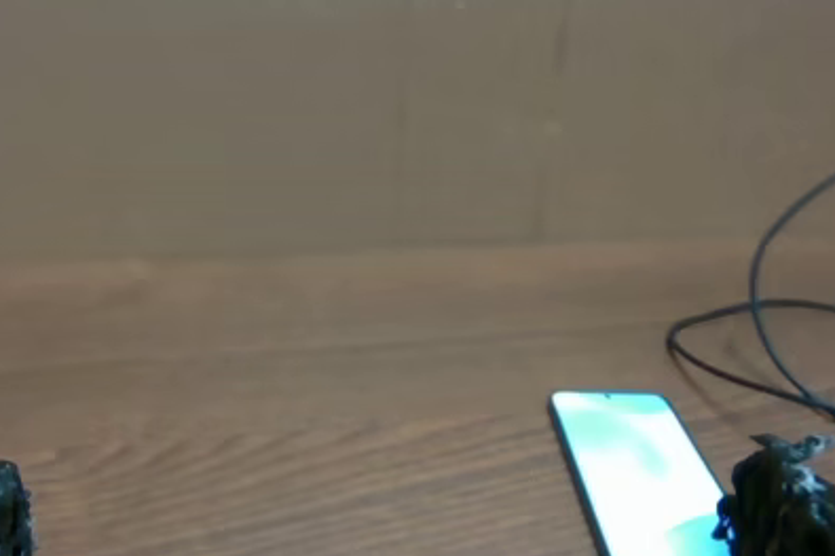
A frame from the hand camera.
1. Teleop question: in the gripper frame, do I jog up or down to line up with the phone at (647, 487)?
down
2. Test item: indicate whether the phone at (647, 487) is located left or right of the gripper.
right
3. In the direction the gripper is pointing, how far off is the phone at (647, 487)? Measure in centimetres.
20.2 centimetres
